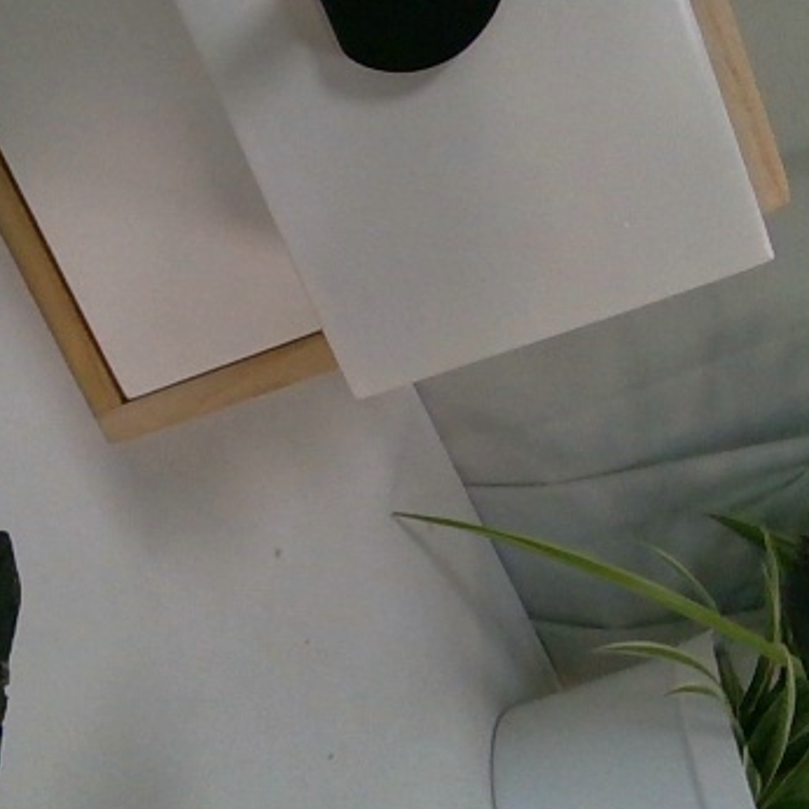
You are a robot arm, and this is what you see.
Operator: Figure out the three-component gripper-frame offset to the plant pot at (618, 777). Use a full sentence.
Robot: Seen from the gripper's frame, the fingertips reach the plant pot at (618, 777) by moving 14.6 cm right, 34.7 cm down and 21.8 cm forward.
